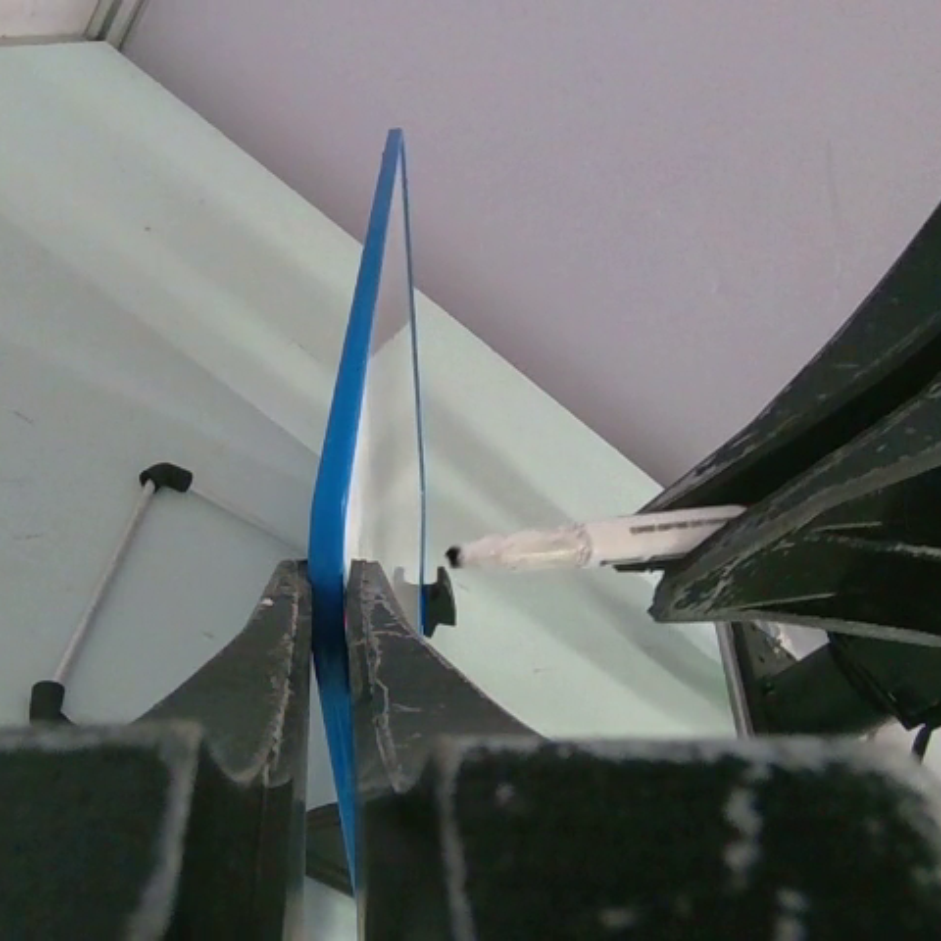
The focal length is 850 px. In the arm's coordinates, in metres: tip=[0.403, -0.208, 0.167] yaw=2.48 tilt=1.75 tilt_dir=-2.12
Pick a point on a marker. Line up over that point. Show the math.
Marker: pixel (653, 538)
Going straight down, the gripper lands at: (17, 936)
Error right in the image ≈ 0.066 m
Error up in the image ≈ 0.028 m
Image right, in the arm's axes = (cos(yaw), sin(yaw)) = (cos(2.48), sin(2.48)) = (-0.789, 0.614)
Image up, in the arm's axes = (-sin(yaw), cos(yaw)) = (-0.614, -0.789)
Move = error right × image right + error up × image up = 0.066 × (-0.789, 0.614) + 0.028 × (-0.614, -0.789) = (-0.069, 0.018) m
Goal = tip + move = (0.403, -0.208) + (-0.069, 0.018) = (0.334, -0.190) m
Distance to move = √((-0.069)² + 0.018²) = 0.071 m
Lined up to begin with (within 0.02 m)? 0.071 ≥ 0.02, so no
